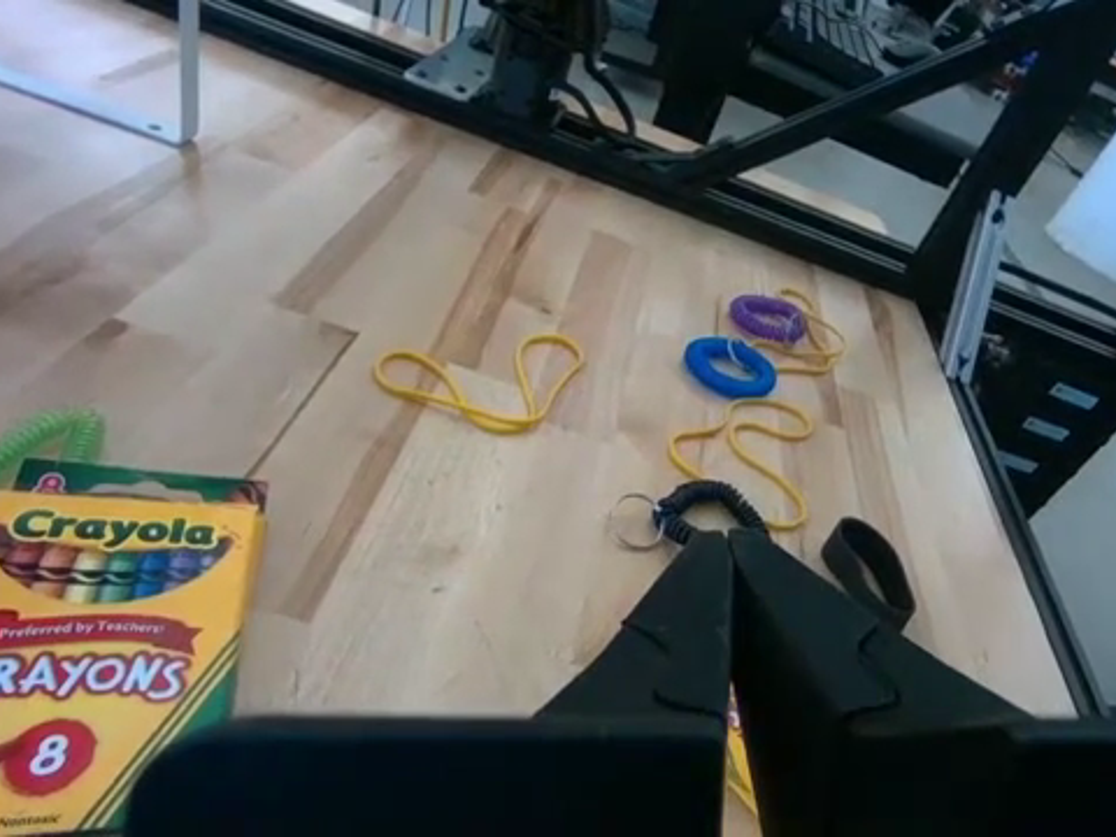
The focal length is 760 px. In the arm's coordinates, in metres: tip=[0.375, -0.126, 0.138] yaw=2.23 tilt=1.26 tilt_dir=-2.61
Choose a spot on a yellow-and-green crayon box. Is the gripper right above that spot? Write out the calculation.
Yellow-and-green crayon box: pixel (84, 617)
Spot straight below the gripper: below the picture
Error right in the picture ~ -0.127 m
Error up in the picture ~ 0.054 m
Picture right, in the arm's axes = (cos(yaw), sin(yaw)) = (cos(2.23), sin(2.23)) = (-0.612, 0.790)
Picture up, in the arm's axes = (-sin(yaw), cos(yaw)) = (-0.790, -0.612)
Move = error right * picture right + error up * picture up = -0.127 * (-0.612, 0.790) + 0.054 * (-0.790, -0.612) = (0.035, -0.133) m
Goal = tip + move = (0.375, -0.126) + (0.035, -0.133) = (0.410, -0.259) m
Length of the move = sqrt(0.035**2 + (-0.133)**2) = 0.138 m
Lined up (within 0.02 m)? 0.138 >= 0.02, so no
